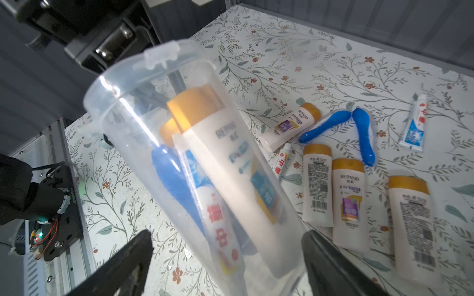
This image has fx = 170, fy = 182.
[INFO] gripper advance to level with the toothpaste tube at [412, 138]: 18.6 centimetres
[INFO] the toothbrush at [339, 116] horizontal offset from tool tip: right by 20.0 centimetres
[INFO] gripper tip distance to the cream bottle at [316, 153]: 23.4 centimetres
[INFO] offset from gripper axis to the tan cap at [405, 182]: right by 24.4 centimetres / down by 5.8 centimetres
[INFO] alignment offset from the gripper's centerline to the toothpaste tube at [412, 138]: right by 29.6 centimetres / down by 2.3 centimetres
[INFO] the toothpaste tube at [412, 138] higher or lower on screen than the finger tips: higher
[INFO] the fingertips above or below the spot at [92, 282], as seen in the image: above
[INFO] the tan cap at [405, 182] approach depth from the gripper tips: 12.4 centimetres
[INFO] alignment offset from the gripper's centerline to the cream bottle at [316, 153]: right by 14.3 centimetres / down by 4.7 centimetres
